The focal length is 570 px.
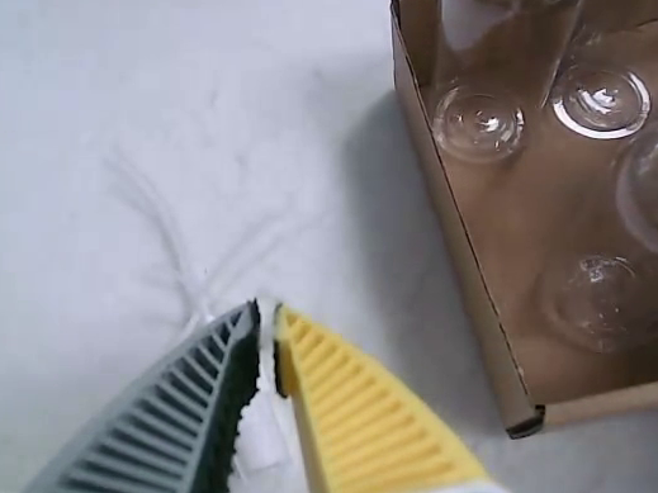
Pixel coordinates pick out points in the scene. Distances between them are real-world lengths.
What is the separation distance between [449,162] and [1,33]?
261 millimetres

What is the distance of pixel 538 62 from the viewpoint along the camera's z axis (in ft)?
0.783

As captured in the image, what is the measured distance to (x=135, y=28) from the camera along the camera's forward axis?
0.994 ft

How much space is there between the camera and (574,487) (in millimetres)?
191

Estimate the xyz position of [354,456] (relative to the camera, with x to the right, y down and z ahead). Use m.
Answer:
(0.004, 0.034, 0.094)

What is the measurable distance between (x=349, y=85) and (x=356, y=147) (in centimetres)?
3.6

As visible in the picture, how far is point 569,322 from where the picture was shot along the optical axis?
0.206 m

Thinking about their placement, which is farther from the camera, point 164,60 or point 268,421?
point 164,60

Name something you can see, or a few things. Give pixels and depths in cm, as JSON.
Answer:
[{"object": "box wall", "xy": [454, 246], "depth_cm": 21.0}]

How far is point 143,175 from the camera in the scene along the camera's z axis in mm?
262

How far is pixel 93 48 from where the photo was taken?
30.0 centimetres

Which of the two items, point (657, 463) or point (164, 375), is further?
point (657, 463)

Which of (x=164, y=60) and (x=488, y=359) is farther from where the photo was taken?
(x=164, y=60)

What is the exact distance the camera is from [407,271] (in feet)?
0.748

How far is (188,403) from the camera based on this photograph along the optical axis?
0.101 meters

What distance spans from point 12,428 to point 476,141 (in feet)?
0.712

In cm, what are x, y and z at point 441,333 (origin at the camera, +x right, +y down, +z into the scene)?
(4.2, 3.3, 21.7)

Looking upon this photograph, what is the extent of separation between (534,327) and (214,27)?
0.215m
